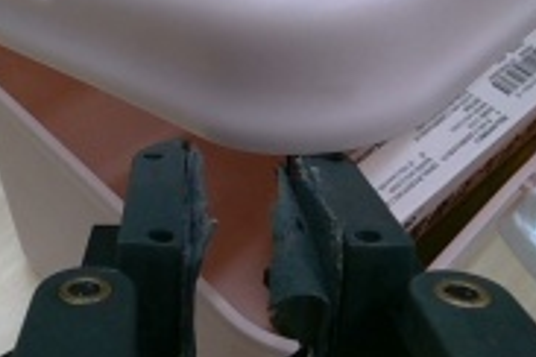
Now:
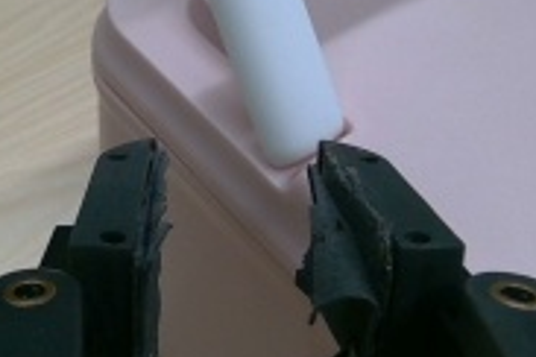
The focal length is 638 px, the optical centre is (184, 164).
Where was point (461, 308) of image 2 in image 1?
on the gripper
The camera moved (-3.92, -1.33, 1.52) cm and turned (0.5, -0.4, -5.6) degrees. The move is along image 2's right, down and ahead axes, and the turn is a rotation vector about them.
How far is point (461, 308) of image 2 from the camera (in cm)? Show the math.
Same point in image 1: it moves with the camera, so can't triangulate
Depth by eye ≈ 7.3 cm
